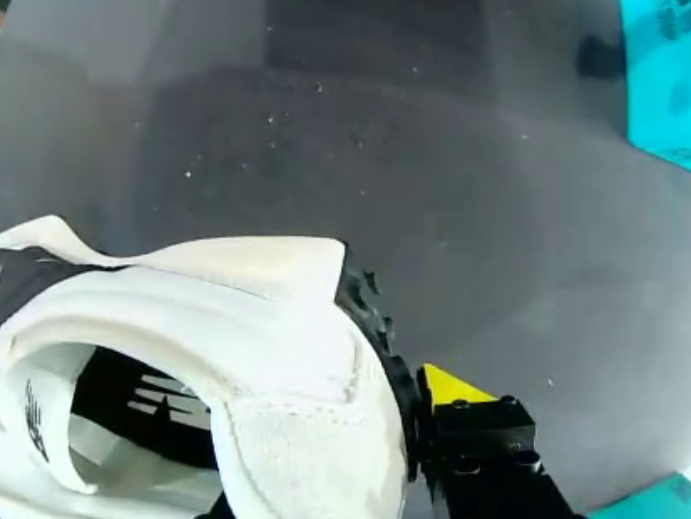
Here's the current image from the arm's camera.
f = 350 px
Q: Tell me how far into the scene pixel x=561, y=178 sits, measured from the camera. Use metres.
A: 0.204 m.
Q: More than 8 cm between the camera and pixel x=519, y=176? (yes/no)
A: Yes.
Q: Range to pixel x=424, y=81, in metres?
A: 0.195 m.
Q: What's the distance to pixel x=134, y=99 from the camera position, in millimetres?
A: 196 mm.
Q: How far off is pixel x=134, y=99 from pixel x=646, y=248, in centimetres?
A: 41.1 cm.
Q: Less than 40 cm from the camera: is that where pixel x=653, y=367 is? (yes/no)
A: Yes.
